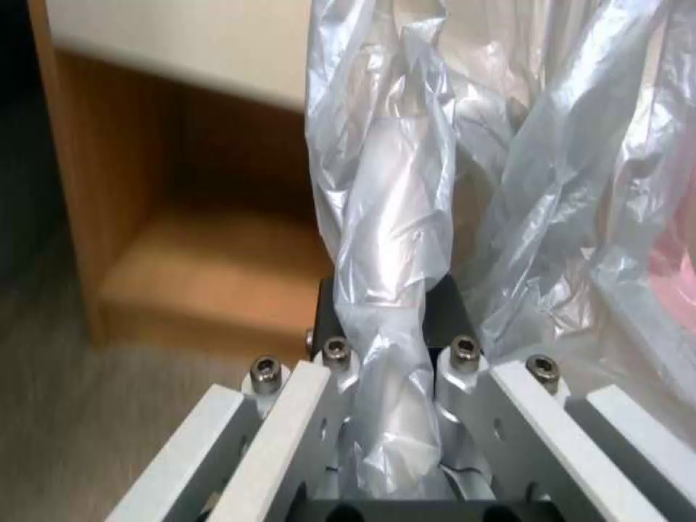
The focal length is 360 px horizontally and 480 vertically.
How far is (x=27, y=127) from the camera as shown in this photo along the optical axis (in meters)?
0.436

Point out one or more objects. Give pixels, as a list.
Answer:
- garbage bag (391, 238)

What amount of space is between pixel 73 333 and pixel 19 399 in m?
0.077

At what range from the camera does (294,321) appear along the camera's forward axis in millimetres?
452

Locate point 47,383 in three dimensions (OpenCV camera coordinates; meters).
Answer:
(-0.336, 0.102, 0.392)

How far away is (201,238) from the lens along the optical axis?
1.683 feet

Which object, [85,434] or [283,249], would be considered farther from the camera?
[283,249]

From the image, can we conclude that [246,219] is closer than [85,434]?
No

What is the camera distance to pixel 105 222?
0.407 meters

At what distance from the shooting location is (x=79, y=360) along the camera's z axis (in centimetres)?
41.8

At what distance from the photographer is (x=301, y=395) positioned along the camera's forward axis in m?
0.083

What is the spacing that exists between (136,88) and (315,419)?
470mm

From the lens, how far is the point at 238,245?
20.64 inches

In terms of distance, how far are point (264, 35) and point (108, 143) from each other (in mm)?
223

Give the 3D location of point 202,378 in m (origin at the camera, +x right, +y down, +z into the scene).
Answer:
(-0.183, 0.109, 0.443)

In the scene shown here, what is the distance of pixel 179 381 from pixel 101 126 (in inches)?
9.16

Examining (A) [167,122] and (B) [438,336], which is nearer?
(B) [438,336]

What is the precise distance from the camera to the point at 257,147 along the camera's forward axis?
24.84 inches
